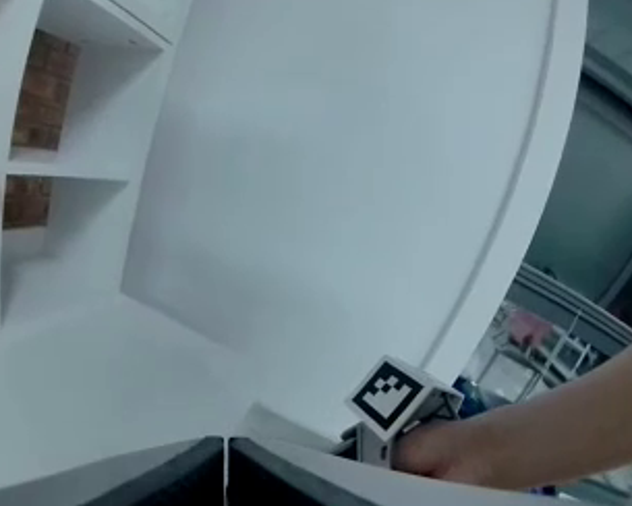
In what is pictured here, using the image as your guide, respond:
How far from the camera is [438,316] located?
791 mm

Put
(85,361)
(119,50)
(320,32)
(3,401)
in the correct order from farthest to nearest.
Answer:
1. (320,32)
2. (119,50)
3. (85,361)
4. (3,401)

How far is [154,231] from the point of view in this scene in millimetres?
812

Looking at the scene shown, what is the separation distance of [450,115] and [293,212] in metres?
0.439

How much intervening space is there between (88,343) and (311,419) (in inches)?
26.96

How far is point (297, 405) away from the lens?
0.846 m

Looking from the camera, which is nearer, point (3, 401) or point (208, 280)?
point (3, 401)

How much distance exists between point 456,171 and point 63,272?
906mm

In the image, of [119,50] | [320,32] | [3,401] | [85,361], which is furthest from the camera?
[320,32]

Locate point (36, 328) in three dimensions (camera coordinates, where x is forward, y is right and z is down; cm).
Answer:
(33.6, -41.4, 10.8)

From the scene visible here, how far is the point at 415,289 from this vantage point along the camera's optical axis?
0.784 meters

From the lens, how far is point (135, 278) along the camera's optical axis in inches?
33.01

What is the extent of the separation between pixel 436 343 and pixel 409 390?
0.591 meters

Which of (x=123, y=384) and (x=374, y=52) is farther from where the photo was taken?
(x=374, y=52)

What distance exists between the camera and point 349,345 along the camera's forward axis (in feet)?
2.666

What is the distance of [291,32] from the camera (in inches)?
28.03

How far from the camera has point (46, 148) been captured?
0.521 metres

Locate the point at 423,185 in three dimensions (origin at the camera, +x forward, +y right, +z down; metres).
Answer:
(0.750, 0.253, -0.157)

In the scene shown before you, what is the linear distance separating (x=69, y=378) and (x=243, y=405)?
25.9cm

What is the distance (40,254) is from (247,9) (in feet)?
2.616

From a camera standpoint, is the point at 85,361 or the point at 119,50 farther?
the point at 119,50

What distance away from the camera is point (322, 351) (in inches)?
32.24

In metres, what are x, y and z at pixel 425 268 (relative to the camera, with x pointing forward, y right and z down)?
(0.777, 0.267, 0.034)
